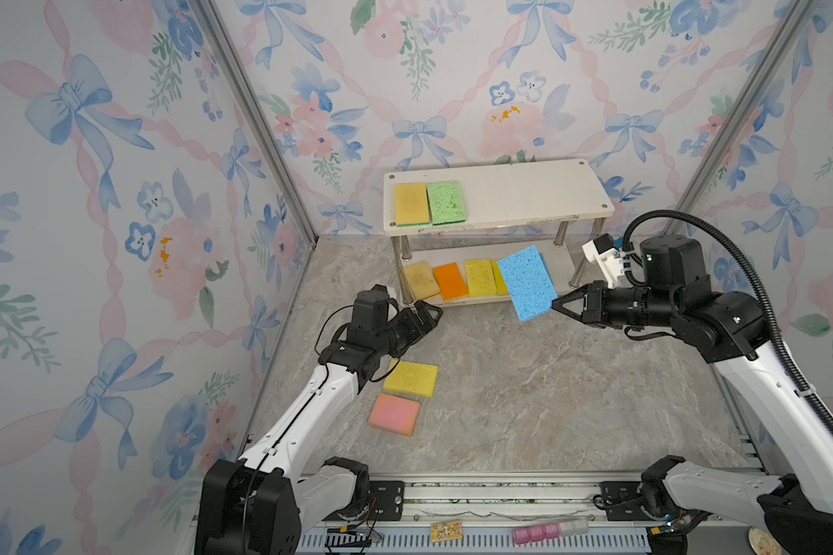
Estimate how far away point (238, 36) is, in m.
0.804
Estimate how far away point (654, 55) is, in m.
0.846
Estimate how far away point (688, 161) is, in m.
1.049
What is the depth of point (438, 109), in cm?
94.5
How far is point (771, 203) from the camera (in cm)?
84.5
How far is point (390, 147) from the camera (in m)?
1.019
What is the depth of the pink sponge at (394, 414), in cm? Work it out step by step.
Edge pixels: (372, 409), (417, 420)
Physical span ≈ 11.1 cm
Apparent span = √((417 − 372)² + (420 − 409)²) = 46 px
Focal length ≈ 370 px
Distance from the camera = focal length × physical span / apparent span = 370 × 11.1 / 46 = 89.3 cm
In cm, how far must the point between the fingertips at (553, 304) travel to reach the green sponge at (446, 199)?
32.9
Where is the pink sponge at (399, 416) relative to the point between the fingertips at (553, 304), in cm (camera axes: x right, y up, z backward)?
-30.6, -27.5, -21.7
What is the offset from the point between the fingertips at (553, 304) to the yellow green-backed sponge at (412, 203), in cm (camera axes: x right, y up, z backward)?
-26.6, 20.4, -15.4
